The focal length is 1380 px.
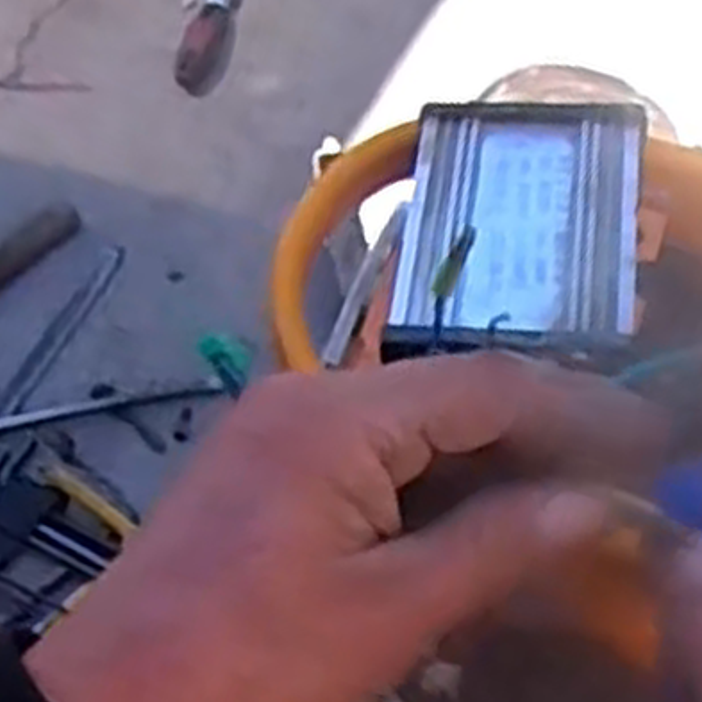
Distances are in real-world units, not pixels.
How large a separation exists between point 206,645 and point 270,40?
1073mm

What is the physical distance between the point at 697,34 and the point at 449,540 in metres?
1.060

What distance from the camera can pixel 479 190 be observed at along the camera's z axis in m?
0.430

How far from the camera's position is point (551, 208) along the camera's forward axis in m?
0.423

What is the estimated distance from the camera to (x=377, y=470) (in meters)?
0.302

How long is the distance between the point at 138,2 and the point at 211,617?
3.676 ft

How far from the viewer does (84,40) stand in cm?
130.4

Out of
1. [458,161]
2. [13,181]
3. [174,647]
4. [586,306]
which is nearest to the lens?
[174,647]

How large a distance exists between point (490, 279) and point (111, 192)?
849 millimetres

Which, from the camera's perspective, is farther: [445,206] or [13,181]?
[13,181]

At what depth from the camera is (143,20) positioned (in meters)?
1.311

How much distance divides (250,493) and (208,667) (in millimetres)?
39

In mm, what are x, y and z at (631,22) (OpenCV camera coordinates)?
(255, -298, 1288)

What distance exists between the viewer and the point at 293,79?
4.179 ft

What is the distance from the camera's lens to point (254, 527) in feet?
0.965

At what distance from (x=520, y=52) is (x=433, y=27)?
0.277 feet

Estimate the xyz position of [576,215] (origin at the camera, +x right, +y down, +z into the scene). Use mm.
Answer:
(67, -40, 418)

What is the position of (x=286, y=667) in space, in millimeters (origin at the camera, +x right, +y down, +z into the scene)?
(-14, 68, 290)

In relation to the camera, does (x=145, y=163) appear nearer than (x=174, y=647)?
No

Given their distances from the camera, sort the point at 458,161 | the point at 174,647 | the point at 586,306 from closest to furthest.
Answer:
the point at 174,647, the point at 586,306, the point at 458,161

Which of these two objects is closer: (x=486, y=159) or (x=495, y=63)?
(x=486, y=159)

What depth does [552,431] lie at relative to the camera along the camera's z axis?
0.317m

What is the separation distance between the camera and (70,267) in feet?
3.743
